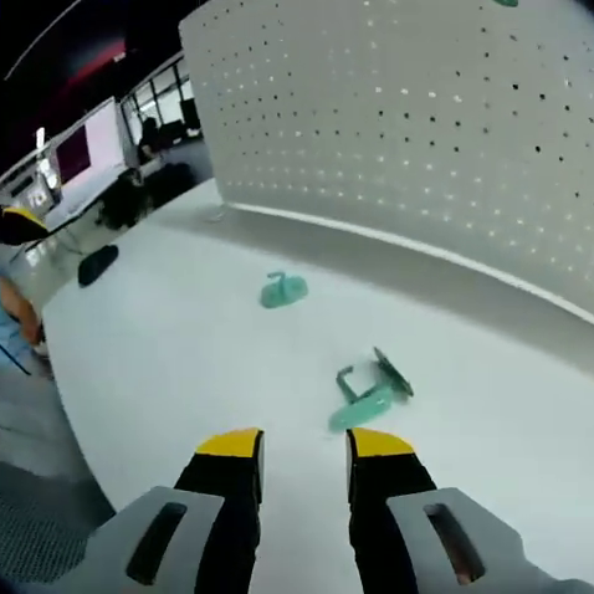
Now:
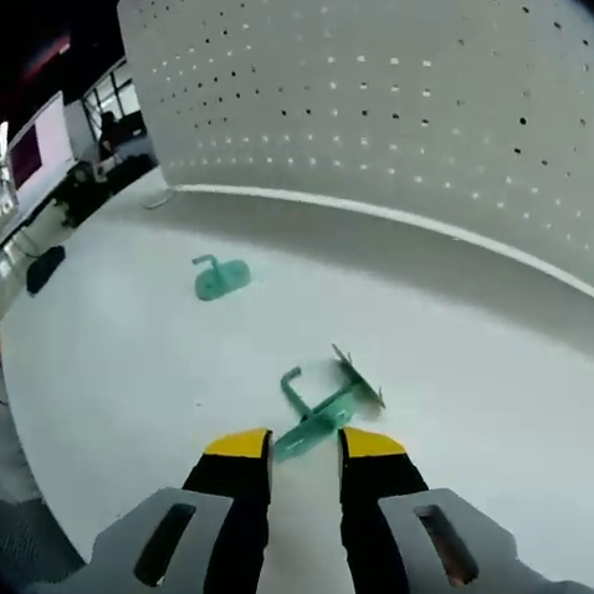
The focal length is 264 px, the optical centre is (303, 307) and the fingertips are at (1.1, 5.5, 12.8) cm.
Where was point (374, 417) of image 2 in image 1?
[404, 405]
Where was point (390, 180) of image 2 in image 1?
[424, 220]
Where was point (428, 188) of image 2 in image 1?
[454, 227]
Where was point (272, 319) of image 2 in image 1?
[327, 327]
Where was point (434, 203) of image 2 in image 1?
[459, 240]
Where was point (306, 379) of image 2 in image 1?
[356, 375]
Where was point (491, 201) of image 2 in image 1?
[505, 240]
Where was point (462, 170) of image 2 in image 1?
[482, 213]
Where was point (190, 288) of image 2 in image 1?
[254, 297]
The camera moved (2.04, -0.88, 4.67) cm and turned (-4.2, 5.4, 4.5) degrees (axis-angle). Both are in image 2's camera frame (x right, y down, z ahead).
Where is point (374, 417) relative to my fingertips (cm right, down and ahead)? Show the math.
Match in image 1: (404, 405)
Lens distortion: large, but it mostly cancels out here
With the camera's turn undone = (404, 405) rotated by (4.2, -5.4, -4.5) degrees = (381, 374)
Shift in y = 374 - 417 = -43 px
Pixels from centre = 374 - 307 = 67 px
Depth = (focal length · move down - pixels from centre · move ahead) / shift = (264 · (-0.88) - 67 · 4.67) / (-43) = (-232.32 - 312.89) / (-43) = -545.21 / (-43) = 12.7 cm
Right of the camera ≈ 3.7 cm
Down from the camera ≈ 5.8 cm
Offset = (right, down, depth) - fingertips = (3.7, 5.8, 12.7) - (1.1, 5.5, 12.8) = (2.6, 0.3, -0.1) cm
Between the fingers? maybe
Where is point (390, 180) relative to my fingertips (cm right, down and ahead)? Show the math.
Match in image 1: (424, 220)
Lens distortion: too large to triangulate
Depth by eye ≈ 20.8 cm
Right of the camera ≈ 7.8 cm
Down from the camera ≈ -11.4 cm
Offset = (right, down, depth) - fingertips = (7.8, -11.4, 20.8) - (1.1, 5.5, 12.8) = (6.7, -16.9, 8.0) cm
Between the fingers? no
